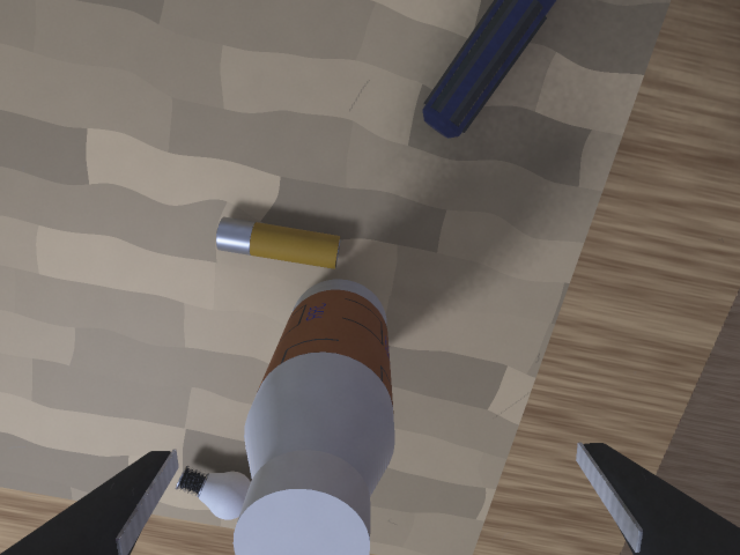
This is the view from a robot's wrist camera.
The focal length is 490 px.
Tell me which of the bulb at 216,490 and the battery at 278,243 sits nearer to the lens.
battery
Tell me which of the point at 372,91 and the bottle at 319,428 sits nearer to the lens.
bottle at 319,428
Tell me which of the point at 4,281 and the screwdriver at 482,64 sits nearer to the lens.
screwdriver at 482,64
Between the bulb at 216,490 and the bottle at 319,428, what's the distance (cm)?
14.1
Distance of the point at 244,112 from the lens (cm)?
20.0
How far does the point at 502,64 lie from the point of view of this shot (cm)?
17.9
